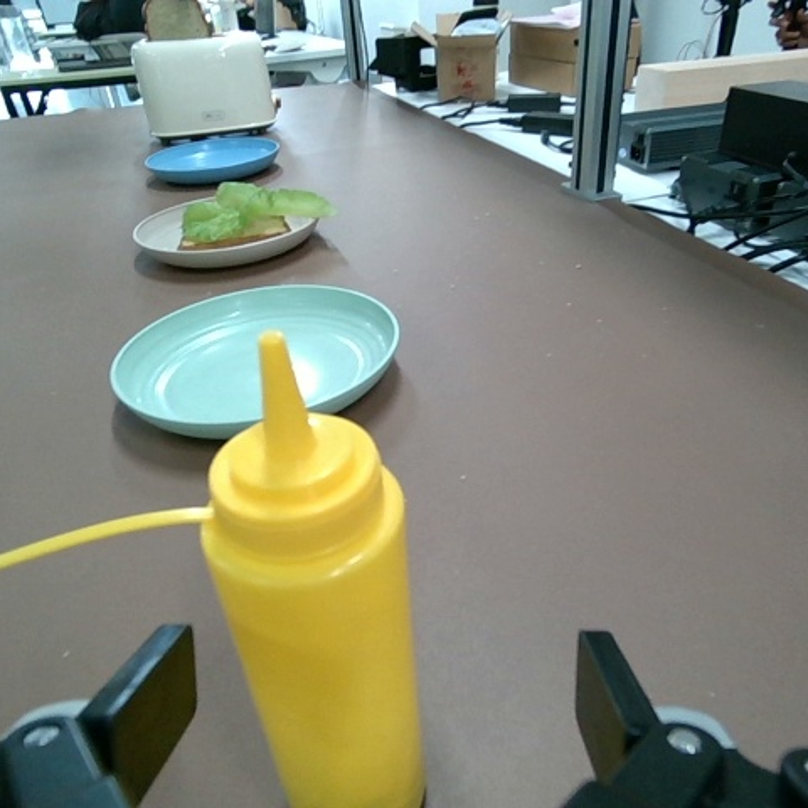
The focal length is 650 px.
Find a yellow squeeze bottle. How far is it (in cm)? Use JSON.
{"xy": [305, 529], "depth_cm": 13.3}
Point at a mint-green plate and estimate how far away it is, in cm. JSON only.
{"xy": [186, 374], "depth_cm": 46.7}
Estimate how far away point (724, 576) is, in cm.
30.1
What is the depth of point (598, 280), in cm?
58.8
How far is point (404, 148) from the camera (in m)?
1.066
